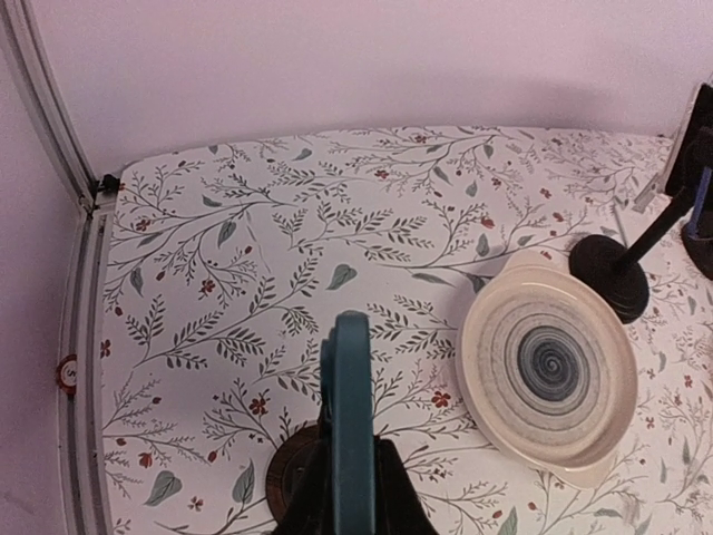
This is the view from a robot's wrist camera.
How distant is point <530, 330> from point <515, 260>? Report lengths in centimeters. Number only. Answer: 6.7
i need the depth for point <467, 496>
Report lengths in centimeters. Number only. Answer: 23.3
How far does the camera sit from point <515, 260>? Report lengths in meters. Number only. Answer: 0.331
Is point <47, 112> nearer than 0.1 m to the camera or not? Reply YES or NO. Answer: NO
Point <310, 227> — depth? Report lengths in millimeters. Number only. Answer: 359
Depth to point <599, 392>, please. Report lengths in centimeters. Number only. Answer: 27.7
